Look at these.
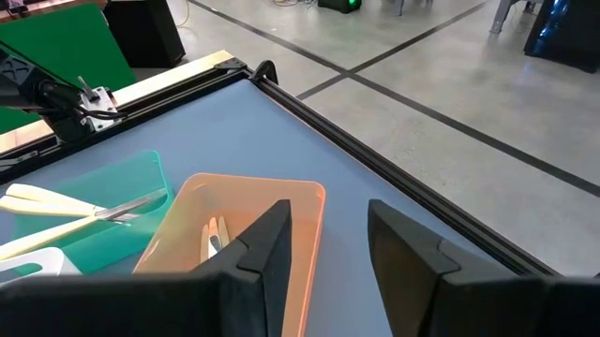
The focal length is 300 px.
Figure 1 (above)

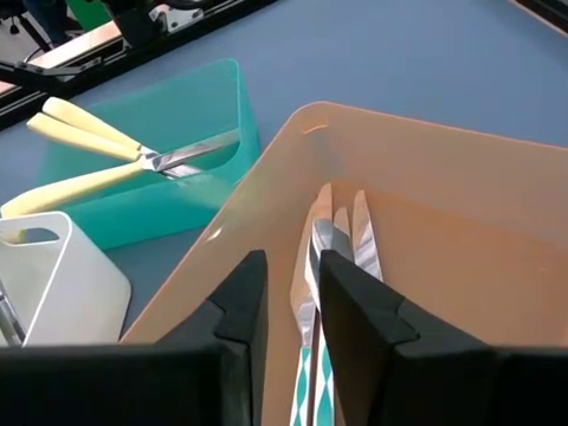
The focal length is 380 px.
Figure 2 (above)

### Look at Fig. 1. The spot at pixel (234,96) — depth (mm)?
approximately 660 mm

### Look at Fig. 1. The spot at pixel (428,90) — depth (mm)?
approximately 2032 mm

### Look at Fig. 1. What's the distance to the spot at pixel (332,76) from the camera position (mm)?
approximately 2292 mm

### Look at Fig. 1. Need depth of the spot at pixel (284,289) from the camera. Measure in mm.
approximately 85 mm

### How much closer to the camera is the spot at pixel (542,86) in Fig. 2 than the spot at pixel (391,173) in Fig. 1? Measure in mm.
149 mm

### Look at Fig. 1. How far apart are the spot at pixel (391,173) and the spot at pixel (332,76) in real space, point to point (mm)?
approximately 1973 mm

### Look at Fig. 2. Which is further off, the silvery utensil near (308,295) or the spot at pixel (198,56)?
the spot at pixel (198,56)

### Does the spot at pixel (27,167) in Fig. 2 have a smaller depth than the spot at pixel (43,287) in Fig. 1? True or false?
false

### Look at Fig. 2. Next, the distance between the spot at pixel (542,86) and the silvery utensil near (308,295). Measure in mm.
approximately 234 mm

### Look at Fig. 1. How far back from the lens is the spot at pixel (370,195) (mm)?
approximately 436 mm

